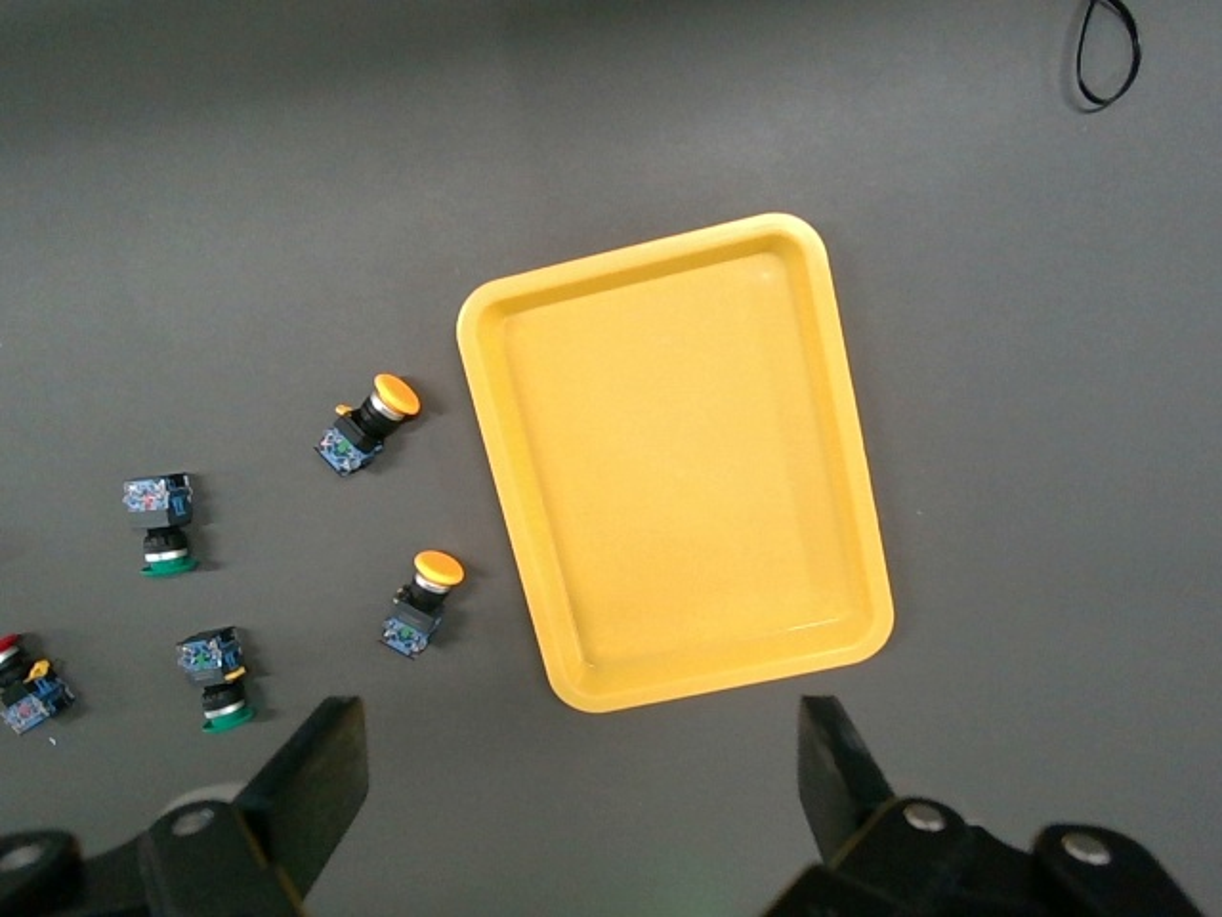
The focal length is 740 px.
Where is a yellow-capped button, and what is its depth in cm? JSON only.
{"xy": [440, 568], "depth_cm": 56.9}
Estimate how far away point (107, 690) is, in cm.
63.1
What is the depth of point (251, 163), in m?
0.55
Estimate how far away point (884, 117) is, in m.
0.52
